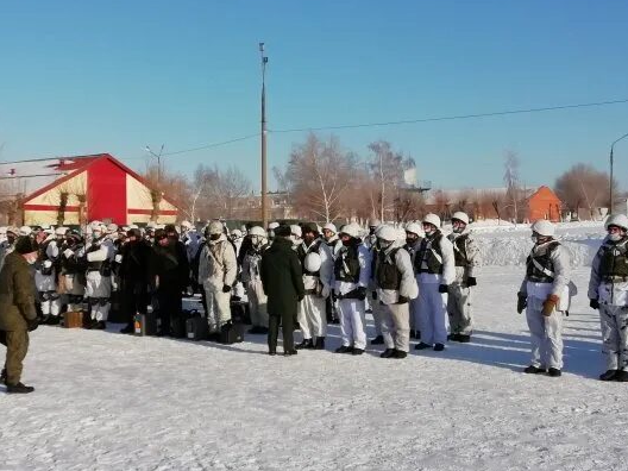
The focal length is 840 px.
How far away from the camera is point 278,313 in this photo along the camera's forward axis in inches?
480

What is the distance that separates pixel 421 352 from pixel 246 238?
14.3 feet

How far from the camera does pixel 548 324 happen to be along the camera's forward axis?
1025cm

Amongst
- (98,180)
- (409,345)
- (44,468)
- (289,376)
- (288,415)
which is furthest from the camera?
(98,180)

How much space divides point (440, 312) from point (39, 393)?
5896 mm

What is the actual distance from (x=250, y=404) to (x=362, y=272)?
4.29m

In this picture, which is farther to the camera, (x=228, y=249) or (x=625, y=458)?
(x=228, y=249)

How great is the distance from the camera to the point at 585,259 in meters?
33.3

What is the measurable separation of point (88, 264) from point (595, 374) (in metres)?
9.38

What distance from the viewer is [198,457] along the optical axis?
6.77m

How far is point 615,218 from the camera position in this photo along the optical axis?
33.8ft

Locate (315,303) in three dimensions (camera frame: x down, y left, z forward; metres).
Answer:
(1.07, -0.03, 13.06)

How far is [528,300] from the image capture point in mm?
10611

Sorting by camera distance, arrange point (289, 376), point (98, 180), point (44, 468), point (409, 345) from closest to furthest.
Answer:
point (44, 468), point (289, 376), point (409, 345), point (98, 180)

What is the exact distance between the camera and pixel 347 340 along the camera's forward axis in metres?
12.6

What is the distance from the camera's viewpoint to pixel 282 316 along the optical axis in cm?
1218

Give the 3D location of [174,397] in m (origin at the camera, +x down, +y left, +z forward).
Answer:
(1.79, 1.54, 9.20)

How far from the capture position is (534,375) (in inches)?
406

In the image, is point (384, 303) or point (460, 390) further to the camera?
point (384, 303)

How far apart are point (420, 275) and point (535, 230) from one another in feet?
7.61

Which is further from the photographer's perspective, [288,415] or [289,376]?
[289,376]

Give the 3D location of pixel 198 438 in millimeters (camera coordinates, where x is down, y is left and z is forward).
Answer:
(1801, 1029, 7391)

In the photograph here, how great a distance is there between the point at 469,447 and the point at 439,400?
1.93 metres
